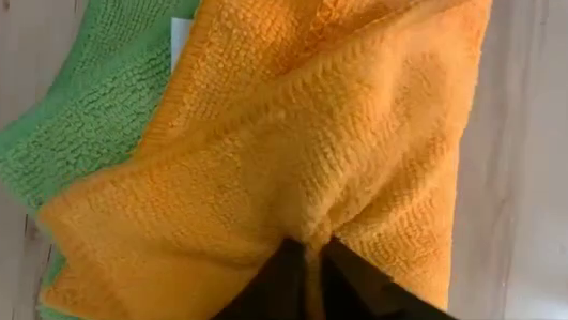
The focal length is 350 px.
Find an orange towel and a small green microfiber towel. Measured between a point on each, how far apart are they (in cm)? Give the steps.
Orange towel: at (297, 148), depth ≈ 10.2 cm
Small green microfiber towel: at (76, 134), depth ≈ 11.0 cm
Gap across the image ≈ 7.1 cm
Depth gap = 11.0 - 10.2 = 0.8 cm
Distance = sqrt(gap across the image^2 + depth gap^2) = sqrt(7.1^2 + 0.8^2) = 7.1 cm
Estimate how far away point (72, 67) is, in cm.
11.4
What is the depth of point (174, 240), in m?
0.11
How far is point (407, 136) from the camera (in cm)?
10.8
